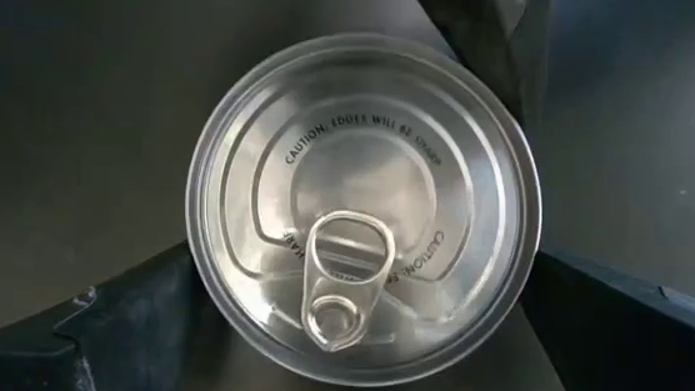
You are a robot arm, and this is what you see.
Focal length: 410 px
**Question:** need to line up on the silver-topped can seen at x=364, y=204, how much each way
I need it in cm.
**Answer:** 0.3cm left, then 1.8cm up

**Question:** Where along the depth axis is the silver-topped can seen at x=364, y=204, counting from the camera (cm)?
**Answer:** ~9.8cm

